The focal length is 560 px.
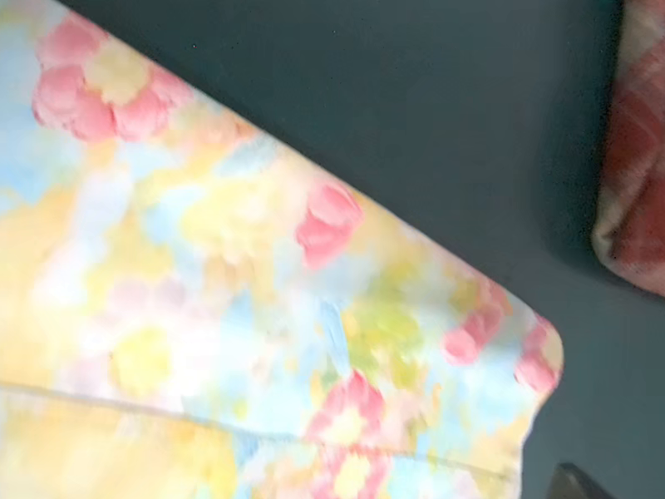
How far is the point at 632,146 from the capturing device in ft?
1.170

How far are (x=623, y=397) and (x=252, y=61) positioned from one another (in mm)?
346

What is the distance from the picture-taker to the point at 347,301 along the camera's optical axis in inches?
9.52

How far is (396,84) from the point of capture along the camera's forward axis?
0.255m

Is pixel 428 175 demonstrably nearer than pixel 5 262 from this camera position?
No

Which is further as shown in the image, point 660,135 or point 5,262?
point 660,135

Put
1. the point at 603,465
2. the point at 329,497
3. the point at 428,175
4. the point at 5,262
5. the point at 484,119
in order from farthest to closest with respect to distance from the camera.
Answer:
1. the point at 603,465
2. the point at 484,119
3. the point at 428,175
4. the point at 329,497
5. the point at 5,262

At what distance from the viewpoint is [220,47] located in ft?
0.643

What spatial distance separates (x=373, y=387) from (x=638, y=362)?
0.260 meters

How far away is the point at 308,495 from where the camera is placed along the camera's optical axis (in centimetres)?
23.9

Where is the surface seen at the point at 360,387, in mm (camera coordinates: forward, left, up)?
(252, -10, -54)

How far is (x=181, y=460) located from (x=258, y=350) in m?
0.045

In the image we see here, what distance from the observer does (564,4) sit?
13.38 inches

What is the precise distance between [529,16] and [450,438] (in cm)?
21.8

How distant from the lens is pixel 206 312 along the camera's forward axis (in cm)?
20.0

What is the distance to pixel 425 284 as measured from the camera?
0.871ft

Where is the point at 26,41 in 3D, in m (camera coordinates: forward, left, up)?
(0.151, 0.091, 0.058)

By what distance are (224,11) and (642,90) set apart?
0.280m

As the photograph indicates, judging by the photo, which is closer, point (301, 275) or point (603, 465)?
point (301, 275)

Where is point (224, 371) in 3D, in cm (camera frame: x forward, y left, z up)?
(20.7, 4.1, -4.1)

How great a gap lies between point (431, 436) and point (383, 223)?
0.106 metres

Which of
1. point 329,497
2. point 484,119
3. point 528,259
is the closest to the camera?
point 329,497

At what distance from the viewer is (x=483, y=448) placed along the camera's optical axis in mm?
313
